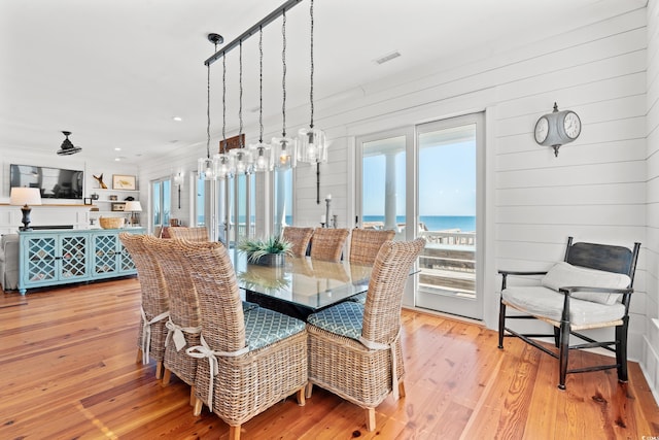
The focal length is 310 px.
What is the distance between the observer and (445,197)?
3354 mm

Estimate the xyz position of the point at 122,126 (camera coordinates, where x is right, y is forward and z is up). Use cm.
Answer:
(-365, 553, 165)

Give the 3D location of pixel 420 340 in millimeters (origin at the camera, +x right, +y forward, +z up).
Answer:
(808, 2785, -1068)

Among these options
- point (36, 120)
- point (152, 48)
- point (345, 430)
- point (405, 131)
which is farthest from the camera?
point (36, 120)

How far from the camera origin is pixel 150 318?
85.9 inches

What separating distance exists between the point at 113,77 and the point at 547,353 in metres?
5.02

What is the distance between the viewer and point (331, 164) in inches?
169

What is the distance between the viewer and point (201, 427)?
5.40 feet

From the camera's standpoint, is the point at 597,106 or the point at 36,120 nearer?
the point at 597,106

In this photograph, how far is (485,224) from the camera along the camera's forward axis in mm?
3045

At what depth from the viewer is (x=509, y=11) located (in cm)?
245

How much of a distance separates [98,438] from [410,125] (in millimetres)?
3583

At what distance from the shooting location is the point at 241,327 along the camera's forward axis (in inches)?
59.7

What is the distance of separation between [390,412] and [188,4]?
10.1ft

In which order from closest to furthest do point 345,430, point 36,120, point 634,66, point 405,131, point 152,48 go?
point 345,430 → point 634,66 → point 152,48 → point 405,131 → point 36,120

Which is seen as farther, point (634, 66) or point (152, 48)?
point (152, 48)

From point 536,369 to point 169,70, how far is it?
436 cm

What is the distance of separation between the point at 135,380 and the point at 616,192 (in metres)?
3.73

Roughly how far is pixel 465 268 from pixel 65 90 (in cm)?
520

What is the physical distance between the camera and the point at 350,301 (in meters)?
2.29

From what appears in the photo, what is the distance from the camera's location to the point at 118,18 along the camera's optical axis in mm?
2486

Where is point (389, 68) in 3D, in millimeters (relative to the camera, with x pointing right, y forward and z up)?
(650, 3393, 1634)

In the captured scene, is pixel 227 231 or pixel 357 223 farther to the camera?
pixel 227 231
